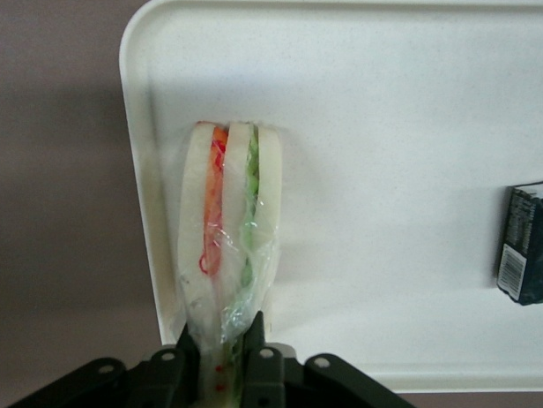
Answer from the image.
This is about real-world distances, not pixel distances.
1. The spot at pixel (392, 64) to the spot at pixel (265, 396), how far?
approximately 0.174 metres
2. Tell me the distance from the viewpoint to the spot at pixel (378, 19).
approximately 0.180 metres
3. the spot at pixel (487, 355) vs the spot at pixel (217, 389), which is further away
the spot at pixel (487, 355)
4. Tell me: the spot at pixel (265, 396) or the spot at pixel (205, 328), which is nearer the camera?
the spot at pixel (265, 396)
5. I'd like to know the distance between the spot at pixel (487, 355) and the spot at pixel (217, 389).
approximately 0.236 metres
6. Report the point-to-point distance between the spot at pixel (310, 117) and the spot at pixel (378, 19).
approximately 0.061 metres
